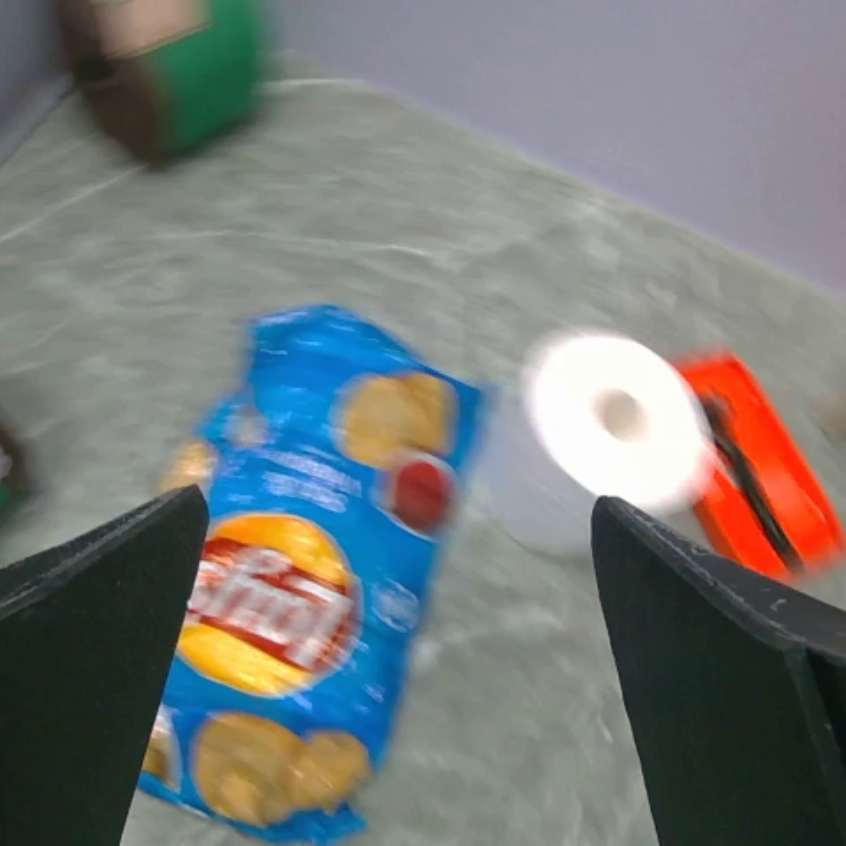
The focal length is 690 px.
the white paper towel roll located at <598, 418> depth along approach from fingertips: 17.3 centimeters
tool tip to the chip bag located at <328, 466>: 26.0 centimeters
the white paper towel roll located at <598, 418> lateral displacement from the jaws: right by 10.3 centimeters
